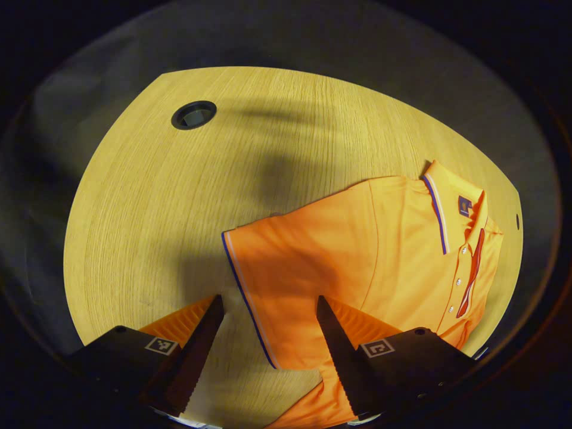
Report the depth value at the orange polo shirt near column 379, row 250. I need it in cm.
15.4 cm.
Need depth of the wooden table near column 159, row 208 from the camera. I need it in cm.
14.1 cm.
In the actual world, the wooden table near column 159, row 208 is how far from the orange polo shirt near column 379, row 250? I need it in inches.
7.9 in.
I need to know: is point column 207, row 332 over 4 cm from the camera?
Yes.
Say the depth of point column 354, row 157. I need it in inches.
7.0 in.
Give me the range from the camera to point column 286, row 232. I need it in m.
0.153 m.
